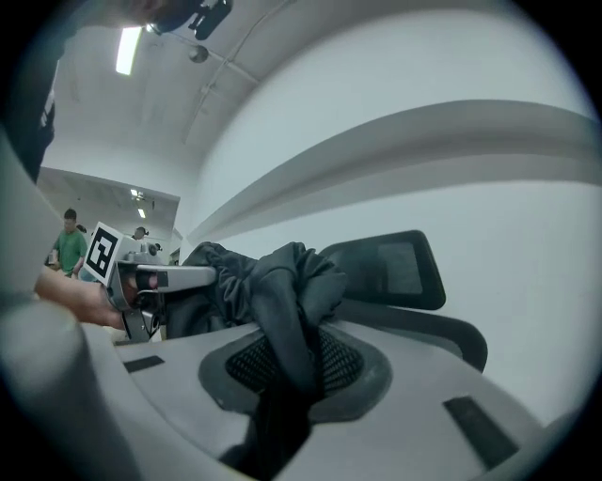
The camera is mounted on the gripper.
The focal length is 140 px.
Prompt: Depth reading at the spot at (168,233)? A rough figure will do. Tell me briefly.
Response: I'd say 340 centimetres.

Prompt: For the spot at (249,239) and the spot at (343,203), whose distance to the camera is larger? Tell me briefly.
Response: Probably the spot at (249,239).

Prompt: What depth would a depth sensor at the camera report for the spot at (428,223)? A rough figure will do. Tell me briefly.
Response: 31 centimetres from the camera.

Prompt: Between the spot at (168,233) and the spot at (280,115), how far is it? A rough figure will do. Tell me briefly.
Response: Close to 486 centimetres.

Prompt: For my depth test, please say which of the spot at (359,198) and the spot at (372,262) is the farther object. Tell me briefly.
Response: The spot at (359,198) is further away.

